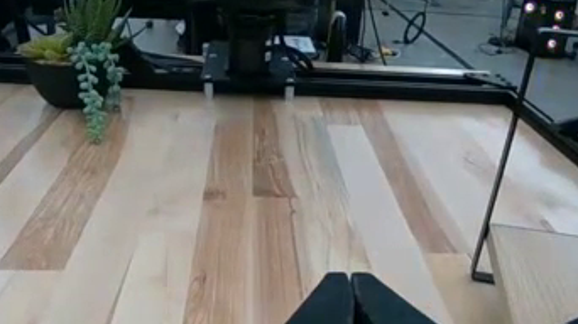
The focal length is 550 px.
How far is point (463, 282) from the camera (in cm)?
40.1
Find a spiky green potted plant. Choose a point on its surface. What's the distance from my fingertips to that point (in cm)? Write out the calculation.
Where the fingertips would meet: pixel (352, 294), depth: about 10.9 cm
Spiky green potted plant: pixel (73, 63), depth: about 60.3 cm
Ahead = object depth - fingertip depth = 60.3 - 10.9 = 49.4 cm
Right of the fingertips: about -25.8 cm
Down from the fingertips: about -17.1 cm
Distance = sqrt(ahead^2 + right^2 + down^2) = sqrt(49.4^2 + (-25.8)^2 + (-17.1)^2) = 58.3 cm
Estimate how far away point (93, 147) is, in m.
0.556
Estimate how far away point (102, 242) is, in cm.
41.2
